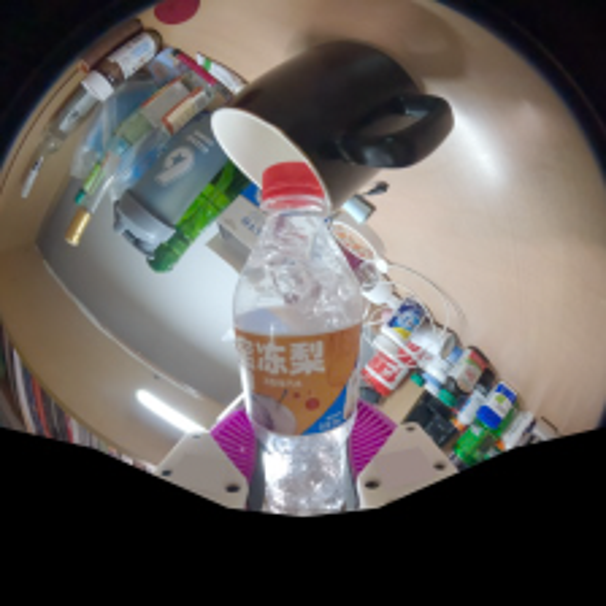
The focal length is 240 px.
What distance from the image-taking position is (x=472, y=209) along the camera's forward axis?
0.458 feet

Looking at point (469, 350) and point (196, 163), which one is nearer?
point (196, 163)

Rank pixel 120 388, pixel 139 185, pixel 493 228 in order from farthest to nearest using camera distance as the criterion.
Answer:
pixel 120 388, pixel 139 185, pixel 493 228

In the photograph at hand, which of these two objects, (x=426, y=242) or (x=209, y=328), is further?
(x=209, y=328)

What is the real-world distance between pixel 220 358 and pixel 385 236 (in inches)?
19.86

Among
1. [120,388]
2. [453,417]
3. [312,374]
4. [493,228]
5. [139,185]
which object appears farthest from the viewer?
[453,417]

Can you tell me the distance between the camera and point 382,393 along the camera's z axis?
1.824 ft

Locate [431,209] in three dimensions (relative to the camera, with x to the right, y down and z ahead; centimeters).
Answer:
(11.7, -8.5, 18.3)

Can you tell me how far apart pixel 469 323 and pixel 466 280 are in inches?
4.54

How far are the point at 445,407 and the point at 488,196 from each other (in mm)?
535

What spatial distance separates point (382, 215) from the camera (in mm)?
260

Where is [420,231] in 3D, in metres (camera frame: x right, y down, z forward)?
(0.126, -0.076, 0.226)

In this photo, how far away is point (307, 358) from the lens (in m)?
0.077

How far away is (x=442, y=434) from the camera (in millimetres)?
534

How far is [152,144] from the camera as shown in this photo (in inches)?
7.79

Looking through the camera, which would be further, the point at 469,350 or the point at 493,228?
the point at 469,350

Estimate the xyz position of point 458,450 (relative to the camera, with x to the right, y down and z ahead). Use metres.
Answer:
(0.357, 0.344, 0.368)

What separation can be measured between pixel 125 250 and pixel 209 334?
1.016ft

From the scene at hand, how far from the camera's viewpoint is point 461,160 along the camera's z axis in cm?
10.9

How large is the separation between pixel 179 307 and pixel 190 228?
269 millimetres

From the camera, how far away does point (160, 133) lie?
0.632 ft

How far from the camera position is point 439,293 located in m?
0.306

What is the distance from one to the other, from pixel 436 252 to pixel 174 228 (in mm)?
322
